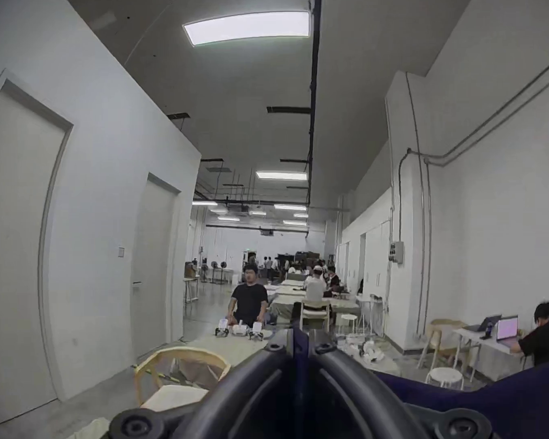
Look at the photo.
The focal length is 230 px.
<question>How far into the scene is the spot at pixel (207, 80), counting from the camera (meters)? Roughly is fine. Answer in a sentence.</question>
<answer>Measured from the camera, the spot at pixel (207, 80) is 4.7 metres away.</answer>
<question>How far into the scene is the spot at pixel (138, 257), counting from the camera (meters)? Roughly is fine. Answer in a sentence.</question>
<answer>Measured from the camera, the spot at pixel (138, 257) is 2.5 metres away.</answer>
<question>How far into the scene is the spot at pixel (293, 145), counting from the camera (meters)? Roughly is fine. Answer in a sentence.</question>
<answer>Measured from the camera, the spot at pixel (293, 145) is 7.6 metres away.</answer>
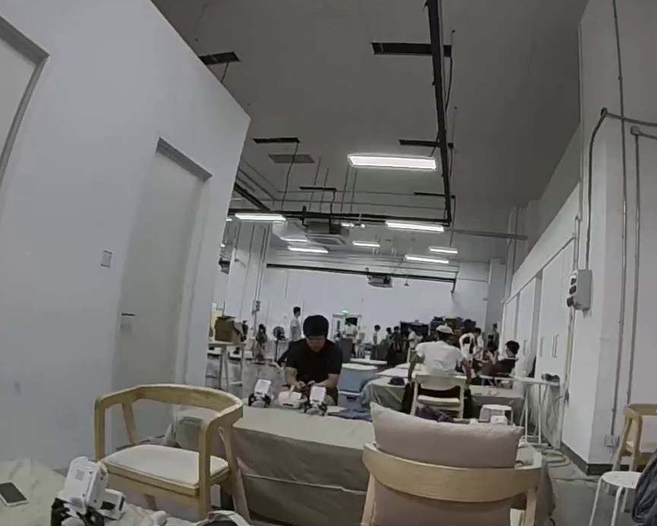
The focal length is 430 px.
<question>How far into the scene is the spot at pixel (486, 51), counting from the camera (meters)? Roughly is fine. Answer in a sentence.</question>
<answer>Measured from the camera, the spot at pixel (486, 51) is 5.6 metres away.</answer>
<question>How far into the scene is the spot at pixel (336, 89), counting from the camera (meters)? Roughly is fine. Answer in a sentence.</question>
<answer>Measured from the camera, the spot at pixel (336, 89) is 7.5 metres away.</answer>
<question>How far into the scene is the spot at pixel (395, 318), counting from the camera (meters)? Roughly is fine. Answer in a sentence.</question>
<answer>Measured from the camera, the spot at pixel (395, 318) is 7.5 metres away.</answer>
